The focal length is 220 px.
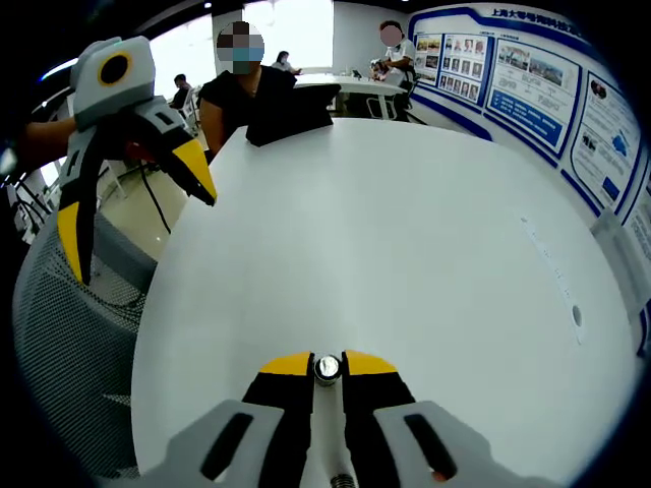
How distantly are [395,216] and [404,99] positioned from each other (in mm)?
2380

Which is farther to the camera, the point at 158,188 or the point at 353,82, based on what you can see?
the point at 158,188

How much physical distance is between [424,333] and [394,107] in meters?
2.389

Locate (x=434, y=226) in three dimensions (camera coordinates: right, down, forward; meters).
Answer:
(0.136, -0.033, 0.252)

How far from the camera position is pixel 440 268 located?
209mm

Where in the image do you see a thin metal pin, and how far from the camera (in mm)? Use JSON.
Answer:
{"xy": [327, 368], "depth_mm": 97}

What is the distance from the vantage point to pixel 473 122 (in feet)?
6.226

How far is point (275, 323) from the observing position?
0.561ft

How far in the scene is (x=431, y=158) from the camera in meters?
0.393

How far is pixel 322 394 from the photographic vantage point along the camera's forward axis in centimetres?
13.4

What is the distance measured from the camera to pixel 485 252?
22.6 centimetres

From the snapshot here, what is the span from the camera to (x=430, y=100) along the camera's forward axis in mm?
2614

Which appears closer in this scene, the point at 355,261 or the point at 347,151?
the point at 355,261

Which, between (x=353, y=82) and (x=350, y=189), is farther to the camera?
(x=353, y=82)

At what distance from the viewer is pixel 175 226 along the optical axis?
0.250 metres

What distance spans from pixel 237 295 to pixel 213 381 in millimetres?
85

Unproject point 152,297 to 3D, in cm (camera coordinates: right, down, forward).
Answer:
(-19.9, 5.1, 17.7)

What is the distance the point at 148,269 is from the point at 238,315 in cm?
15.3
